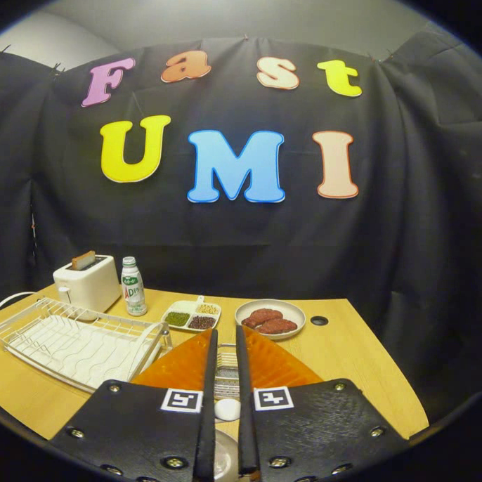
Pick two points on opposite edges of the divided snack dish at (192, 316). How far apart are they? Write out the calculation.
Physical size ≈ 15.7 cm
Opposite edges: (166, 314), (220, 314)
Size in the image = 220 - 166 = 54 px
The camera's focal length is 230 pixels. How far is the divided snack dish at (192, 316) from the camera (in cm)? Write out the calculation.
Distance from the camera = focal length × physical size / size in the image = 230 × 15.7 / 54 = 66.9 cm
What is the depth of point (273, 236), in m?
0.84
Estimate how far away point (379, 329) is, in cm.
80.3
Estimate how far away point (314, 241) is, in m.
0.84
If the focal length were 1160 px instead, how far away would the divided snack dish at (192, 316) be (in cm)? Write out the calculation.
Distance from the camera = focal length × physical size / size in the image = 1160 × 15.7 / 54 = 337.3 cm
